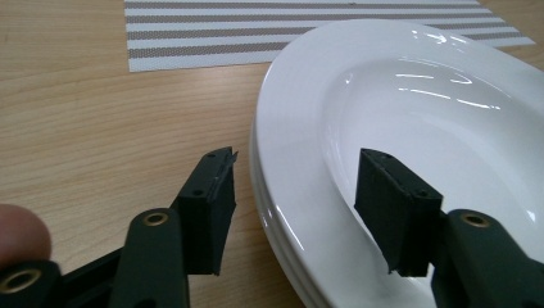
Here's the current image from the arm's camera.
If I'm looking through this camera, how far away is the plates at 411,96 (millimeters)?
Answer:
About 181 mm
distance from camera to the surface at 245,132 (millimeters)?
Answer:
About 174 mm
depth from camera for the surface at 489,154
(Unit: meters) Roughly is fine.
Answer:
About 0.18 m
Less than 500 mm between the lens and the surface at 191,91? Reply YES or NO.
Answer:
YES
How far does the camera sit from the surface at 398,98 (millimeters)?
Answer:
About 179 mm
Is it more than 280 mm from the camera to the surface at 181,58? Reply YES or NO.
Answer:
NO
